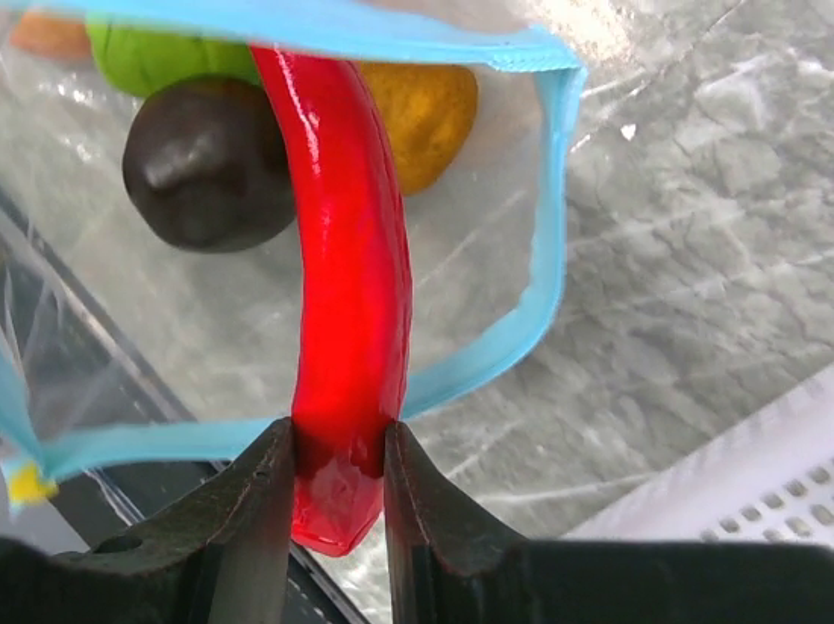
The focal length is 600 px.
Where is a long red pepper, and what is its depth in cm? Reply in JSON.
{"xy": [348, 258], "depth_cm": 11.9}
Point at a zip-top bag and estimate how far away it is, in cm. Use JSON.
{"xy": [228, 326], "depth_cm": 31.2}
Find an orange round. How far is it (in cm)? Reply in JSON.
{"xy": [432, 106], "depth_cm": 21.7}
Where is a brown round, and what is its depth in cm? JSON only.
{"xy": [211, 165], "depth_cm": 21.2}
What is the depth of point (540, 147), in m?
0.23
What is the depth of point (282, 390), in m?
0.31
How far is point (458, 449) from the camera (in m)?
0.29
